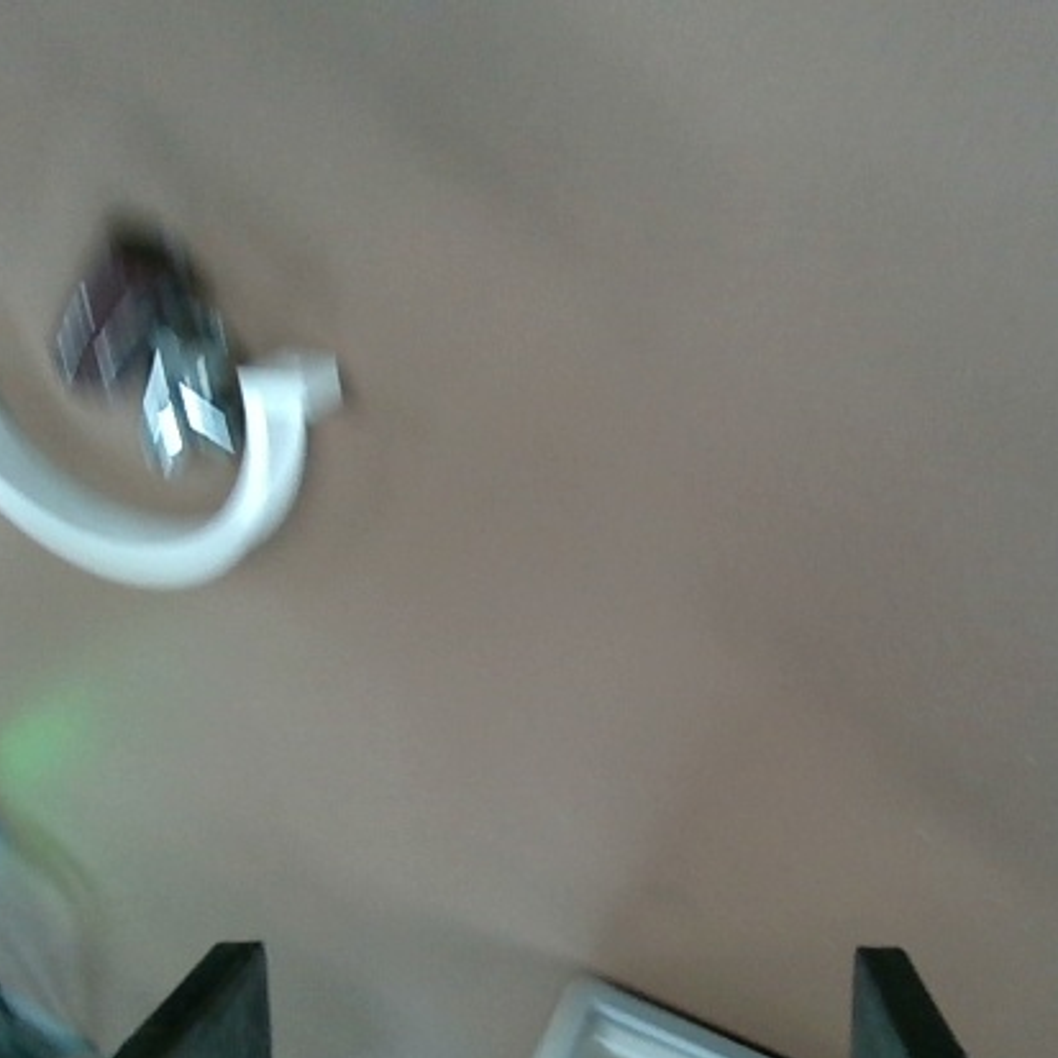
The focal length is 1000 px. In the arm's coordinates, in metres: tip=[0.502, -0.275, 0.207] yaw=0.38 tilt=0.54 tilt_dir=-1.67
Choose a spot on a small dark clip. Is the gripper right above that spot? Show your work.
Small dark clip: pixel (152, 382)
Where the gripper would land: (752, 485)
Error right in the image ≈ -0.216 m
Error up in the image ≈ 0.028 m
Image right, in the arm's axes = (cos(yaw), sin(yaw)) = (cos(0.38), sin(0.38)) = (0.929, 0.371)
Image up, in the arm's axes = (-sin(yaw), cos(yaw)) = (-0.371, 0.929)
Move = error right × image right + error up × image up = -0.216 × (0.929, 0.371) + 0.028 × (-0.371, 0.929) = (-0.211, -0.054) m
New position = tip + move = (0.502, -0.275) + (-0.211, -0.054) = (0.291, -0.329) m
Distance to move = √((-0.211)² + (-0.054)²) = 0.218 m
Lined up (within 0.02 m)? 0.218 ≥ 0.02, so no
